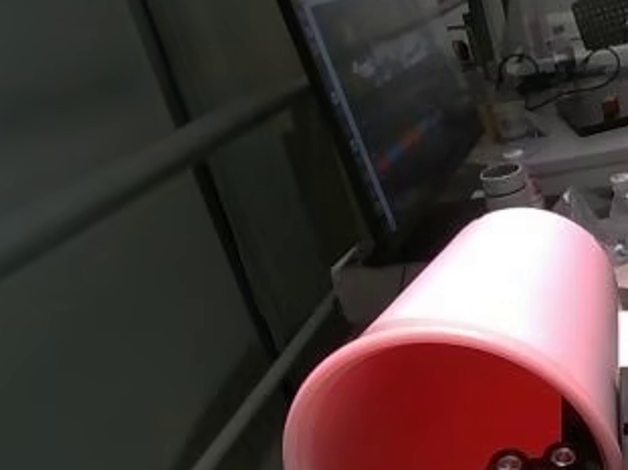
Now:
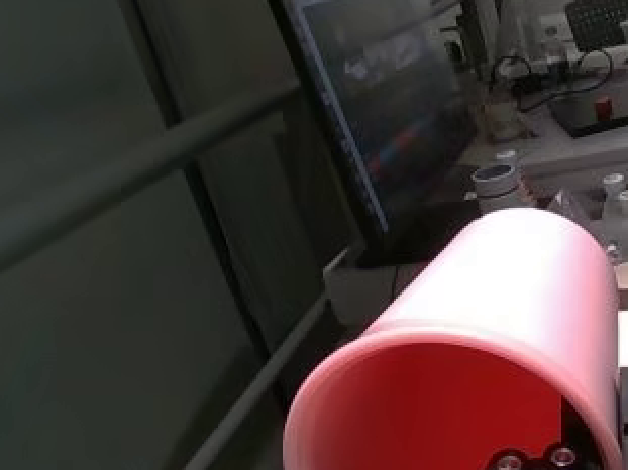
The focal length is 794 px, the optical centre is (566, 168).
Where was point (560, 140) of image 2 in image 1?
[567, 138]
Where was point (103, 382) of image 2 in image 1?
[114, 380]
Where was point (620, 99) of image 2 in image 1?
out of view
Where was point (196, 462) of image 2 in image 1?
[206, 460]
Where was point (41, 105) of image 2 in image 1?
[51, 105]
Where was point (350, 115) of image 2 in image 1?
[358, 115]
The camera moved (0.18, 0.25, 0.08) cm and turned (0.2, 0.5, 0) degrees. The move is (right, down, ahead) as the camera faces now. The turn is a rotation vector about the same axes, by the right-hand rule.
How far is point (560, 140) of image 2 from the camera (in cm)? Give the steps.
Match in image 1: (567, 138)
Lens distortion: small
With the camera's turn undone = (567, 138) rotated by (-0.2, -0.5, 0) degrees = (560, 141)
Shift in y = 141 − 140 = 1 px, too small to triangulate
Estimated depth ≈ 168.2 cm
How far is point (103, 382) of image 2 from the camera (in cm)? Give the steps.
Match in image 1: (114, 380)
Lens distortion: small
With the camera's turn undone = (114, 380) rotated by (-0.2, -0.5, 0) degrees = (104, 384)
Shift in y = 384 − 382 = 2 px, too small to triangulate
Estimated depth ≈ 103.2 cm
